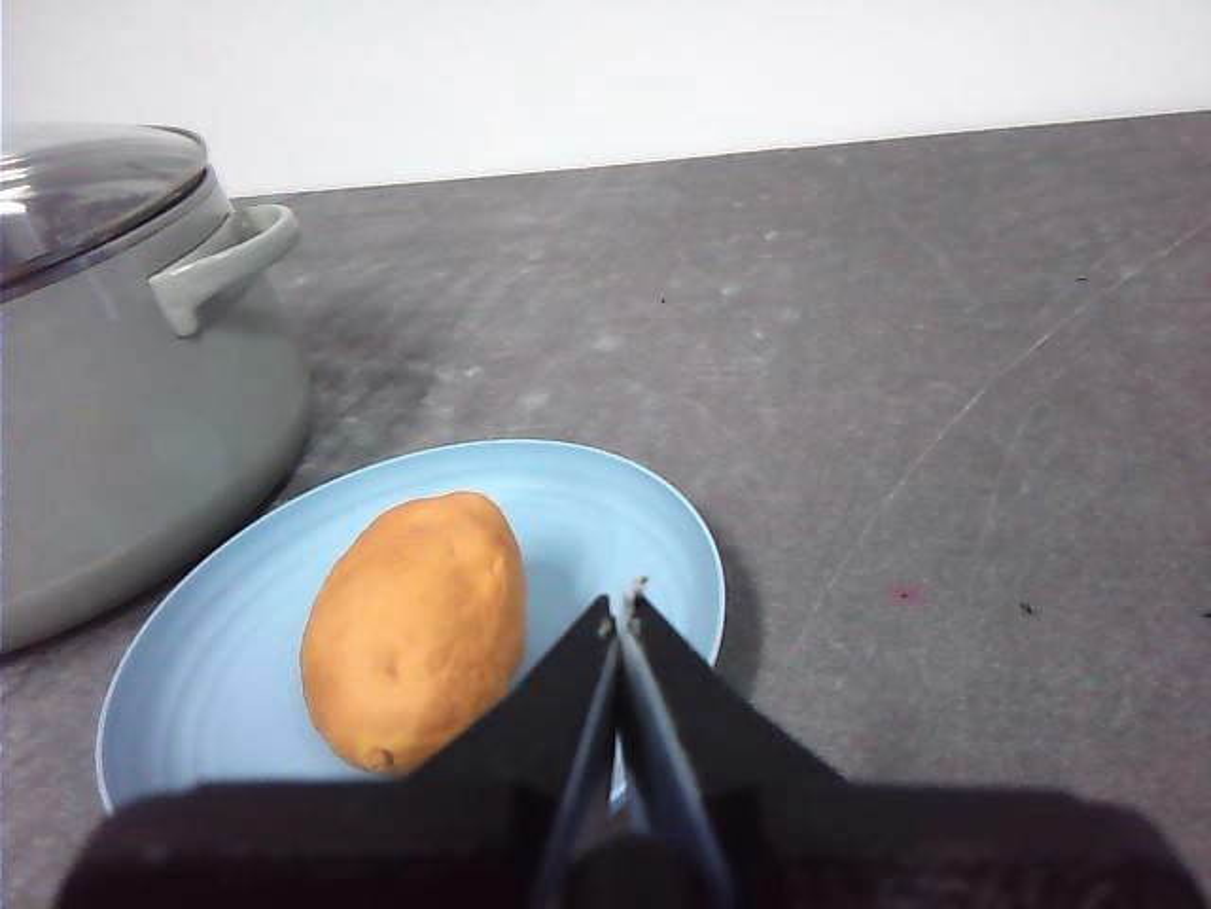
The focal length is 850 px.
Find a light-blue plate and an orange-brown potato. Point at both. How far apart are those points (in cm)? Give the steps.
Light-blue plate: at (203, 701), depth ≈ 29.1 cm
Orange-brown potato: at (413, 639), depth ≈ 23.3 cm
Gap in the image plane ≈ 9.1 cm
Depth gap = 29.1 - 23.3 = 5.8 cm
Distance = sqrt(gap in the image plane^2 + depth gap^2) = sqrt(9.1^2 + 5.8^2) = 10.8 cm
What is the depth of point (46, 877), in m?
0.248
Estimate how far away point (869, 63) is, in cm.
66.0
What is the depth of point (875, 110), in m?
0.680
